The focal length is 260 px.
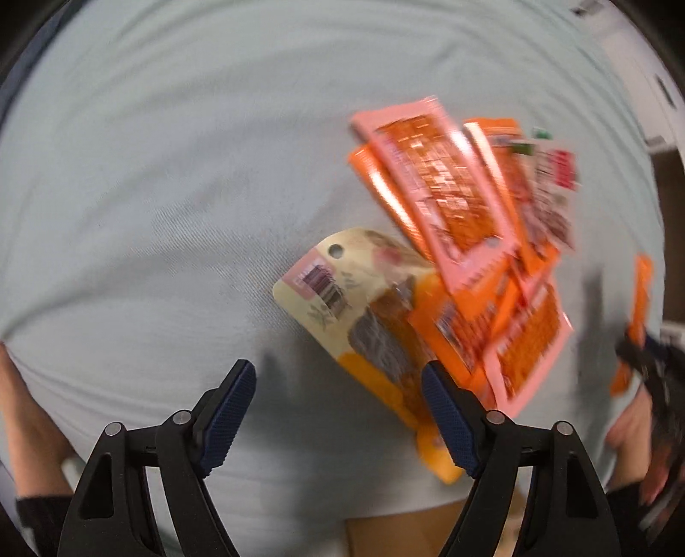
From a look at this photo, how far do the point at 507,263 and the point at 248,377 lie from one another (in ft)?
0.456

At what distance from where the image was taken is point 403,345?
118mm

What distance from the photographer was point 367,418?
0.120 meters

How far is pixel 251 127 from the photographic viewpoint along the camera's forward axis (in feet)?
0.334

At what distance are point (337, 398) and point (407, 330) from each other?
4.5 cm

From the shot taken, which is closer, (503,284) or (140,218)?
(140,218)

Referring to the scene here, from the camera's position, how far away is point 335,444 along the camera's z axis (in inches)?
4.71

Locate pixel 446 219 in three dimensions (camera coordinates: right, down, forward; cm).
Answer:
(5.1, -3.5, 11.5)

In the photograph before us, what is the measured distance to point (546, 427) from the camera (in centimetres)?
13.9

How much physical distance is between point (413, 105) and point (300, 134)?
0.062m

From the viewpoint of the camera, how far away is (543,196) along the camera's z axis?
12.0 cm

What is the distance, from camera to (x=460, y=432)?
69mm

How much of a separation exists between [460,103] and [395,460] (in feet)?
0.675

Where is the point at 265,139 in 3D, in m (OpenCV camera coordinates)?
(-0.034, -0.070, 0.103)

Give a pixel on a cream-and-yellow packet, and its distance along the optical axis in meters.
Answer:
[364,316], 0.115 meters

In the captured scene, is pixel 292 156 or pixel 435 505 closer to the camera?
pixel 292 156

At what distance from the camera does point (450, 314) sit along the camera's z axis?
0.392ft
